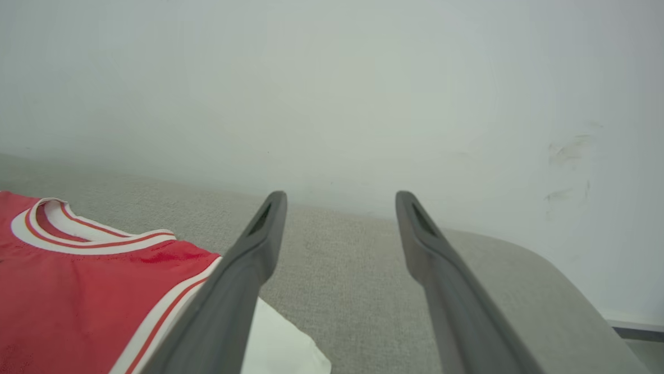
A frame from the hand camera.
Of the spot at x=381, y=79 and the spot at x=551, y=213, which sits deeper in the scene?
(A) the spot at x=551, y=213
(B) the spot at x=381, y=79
A
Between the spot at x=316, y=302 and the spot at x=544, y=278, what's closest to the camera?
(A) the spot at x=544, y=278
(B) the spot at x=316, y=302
B
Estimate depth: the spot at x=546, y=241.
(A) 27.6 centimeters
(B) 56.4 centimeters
B
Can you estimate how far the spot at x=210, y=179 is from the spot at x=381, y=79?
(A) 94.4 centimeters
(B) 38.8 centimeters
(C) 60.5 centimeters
B
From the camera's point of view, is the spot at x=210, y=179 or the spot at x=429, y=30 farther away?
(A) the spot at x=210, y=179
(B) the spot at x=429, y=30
A
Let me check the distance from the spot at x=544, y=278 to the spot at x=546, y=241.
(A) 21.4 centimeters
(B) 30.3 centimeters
B
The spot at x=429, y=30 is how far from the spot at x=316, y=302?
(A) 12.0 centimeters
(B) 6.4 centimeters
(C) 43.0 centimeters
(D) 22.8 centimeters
C
